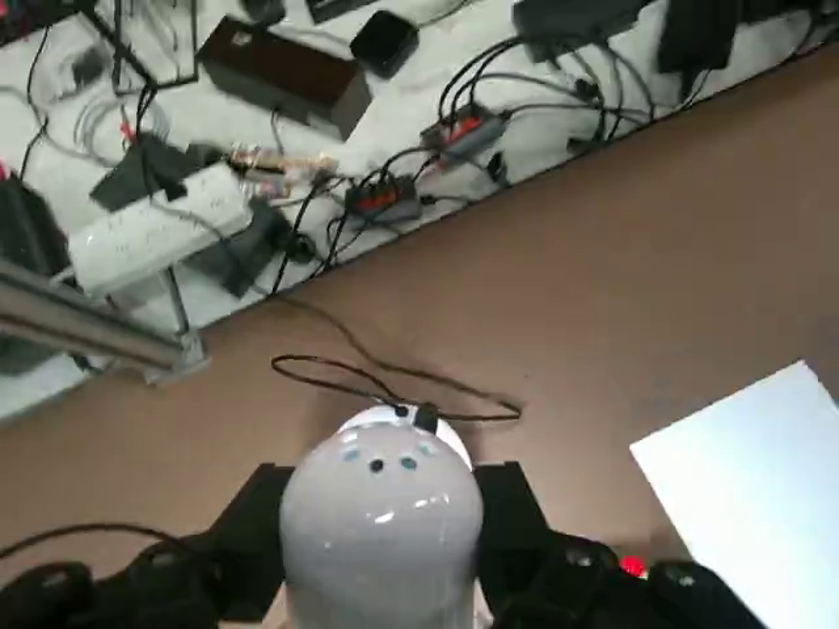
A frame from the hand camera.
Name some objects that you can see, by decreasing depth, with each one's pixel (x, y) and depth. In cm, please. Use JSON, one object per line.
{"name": "small black box", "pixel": [387, 39], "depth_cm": 69.9}
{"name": "dark brown box", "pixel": [317, 89], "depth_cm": 64.8}
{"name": "white power strip", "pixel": [142, 240], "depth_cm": 58.2}
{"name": "white paper sheet", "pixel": [749, 481], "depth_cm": 52.0}
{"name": "metal pole", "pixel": [60, 317], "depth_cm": 44.5}

